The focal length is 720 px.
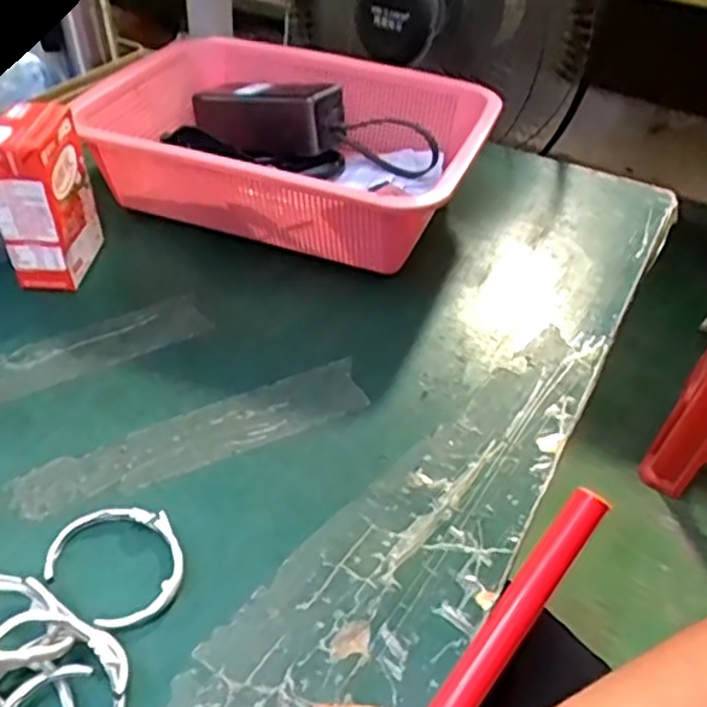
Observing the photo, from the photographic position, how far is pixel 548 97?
0.72 metres

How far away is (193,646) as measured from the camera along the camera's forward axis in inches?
12.57

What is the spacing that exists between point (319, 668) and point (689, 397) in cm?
113.1

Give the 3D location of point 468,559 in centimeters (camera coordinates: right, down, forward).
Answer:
(5.7, 10.2, 35.7)

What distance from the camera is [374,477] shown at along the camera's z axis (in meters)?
0.39

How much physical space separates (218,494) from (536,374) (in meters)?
0.21

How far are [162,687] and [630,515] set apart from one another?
3.482 ft

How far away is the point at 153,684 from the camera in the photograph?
0.31 metres

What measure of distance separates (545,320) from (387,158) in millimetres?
212

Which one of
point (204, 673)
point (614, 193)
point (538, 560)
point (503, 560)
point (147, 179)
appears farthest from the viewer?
point (614, 193)

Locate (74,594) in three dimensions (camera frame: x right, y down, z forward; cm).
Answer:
(-12.9, 11.1, 33.3)

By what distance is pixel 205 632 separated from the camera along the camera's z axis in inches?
12.75

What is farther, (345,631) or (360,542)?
(360,542)

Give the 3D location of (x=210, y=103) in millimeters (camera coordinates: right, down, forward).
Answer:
(-121, -212, 610)

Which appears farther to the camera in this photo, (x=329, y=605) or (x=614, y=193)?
(x=614, y=193)

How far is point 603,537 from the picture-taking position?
1.19m

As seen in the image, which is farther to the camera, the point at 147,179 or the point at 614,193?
the point at 614,193

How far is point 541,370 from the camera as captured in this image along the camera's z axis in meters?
0.46

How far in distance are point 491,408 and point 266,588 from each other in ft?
0.58

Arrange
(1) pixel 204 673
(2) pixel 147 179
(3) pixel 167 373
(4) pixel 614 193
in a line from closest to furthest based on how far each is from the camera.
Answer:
(1) pixel 204 673, (3) pixel 167 373, (2) pixel 147 179, (4) pixel 614 193

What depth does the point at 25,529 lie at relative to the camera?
0.36 metres

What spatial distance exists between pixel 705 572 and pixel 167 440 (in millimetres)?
1092

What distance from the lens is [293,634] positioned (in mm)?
324
